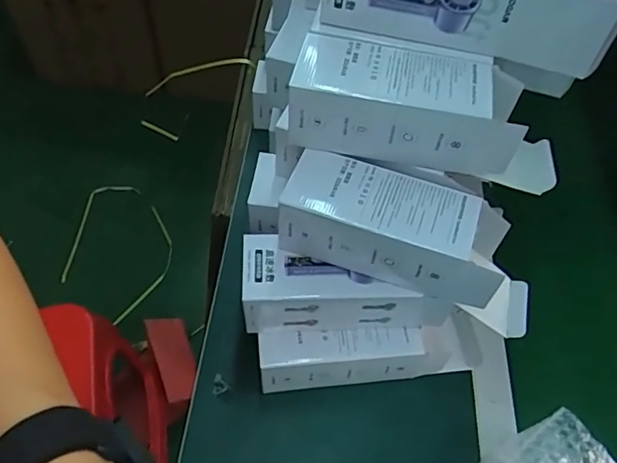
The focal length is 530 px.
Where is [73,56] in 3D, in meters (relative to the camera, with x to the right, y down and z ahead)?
(-0.766, -0.573, 1.740)

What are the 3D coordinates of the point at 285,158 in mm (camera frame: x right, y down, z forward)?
(-23, -73, 540)

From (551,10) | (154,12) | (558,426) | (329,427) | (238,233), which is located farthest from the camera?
(154,12)

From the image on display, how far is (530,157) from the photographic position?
48.3 centimetres

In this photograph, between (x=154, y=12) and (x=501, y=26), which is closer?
(x=501, y=26)

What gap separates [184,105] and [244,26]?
294mm

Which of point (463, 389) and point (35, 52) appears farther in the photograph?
point (35, 52)

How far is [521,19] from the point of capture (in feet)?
1.39

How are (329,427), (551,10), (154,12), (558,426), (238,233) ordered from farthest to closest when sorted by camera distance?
(154,12), (238,233), (329,427), (558,426), (551,10)

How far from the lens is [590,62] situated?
436mm

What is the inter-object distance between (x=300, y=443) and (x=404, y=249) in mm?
248

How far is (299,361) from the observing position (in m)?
0.52

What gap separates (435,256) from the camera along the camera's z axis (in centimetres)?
42.5

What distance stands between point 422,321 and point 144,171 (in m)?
1.34

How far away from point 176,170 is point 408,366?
122.5 centimetres

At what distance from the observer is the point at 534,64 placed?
450 mm

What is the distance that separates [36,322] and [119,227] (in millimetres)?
1470

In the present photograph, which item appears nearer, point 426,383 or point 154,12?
point 426,383

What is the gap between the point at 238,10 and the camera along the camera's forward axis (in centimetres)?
155.4

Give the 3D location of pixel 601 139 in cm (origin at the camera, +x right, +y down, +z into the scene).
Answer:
(51.8, -16.2, 94.2)

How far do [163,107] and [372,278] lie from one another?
1.34 metres

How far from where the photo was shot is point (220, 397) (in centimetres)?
56.2

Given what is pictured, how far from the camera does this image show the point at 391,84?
0.43 metres
